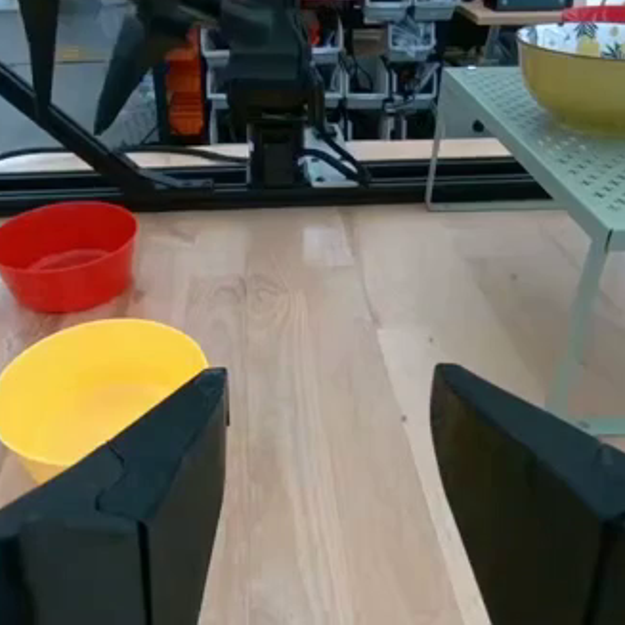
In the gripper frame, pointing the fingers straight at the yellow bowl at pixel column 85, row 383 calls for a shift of 125 millimeters to the left and 141 millimeters down.
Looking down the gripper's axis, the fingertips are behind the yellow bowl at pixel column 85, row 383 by 249 millimeters.
